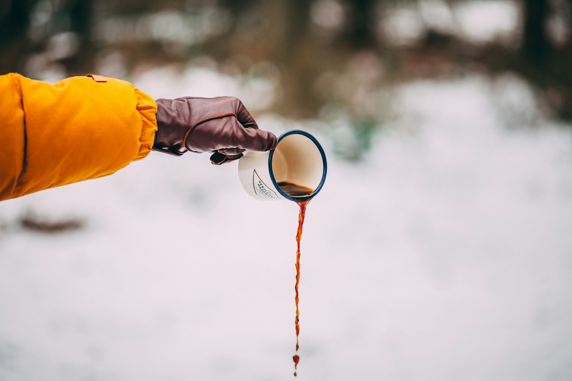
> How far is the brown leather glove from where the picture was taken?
0.550 metres from the camera.
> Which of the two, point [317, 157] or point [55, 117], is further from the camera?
The more distant is point [317, 157].
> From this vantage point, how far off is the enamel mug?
Roughly 0.655 metres.
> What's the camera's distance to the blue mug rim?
Its depth is about 0.614 metres.
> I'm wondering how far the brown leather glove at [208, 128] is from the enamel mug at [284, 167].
roughly 0.139 metres
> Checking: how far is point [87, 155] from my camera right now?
About 0.491 metres.
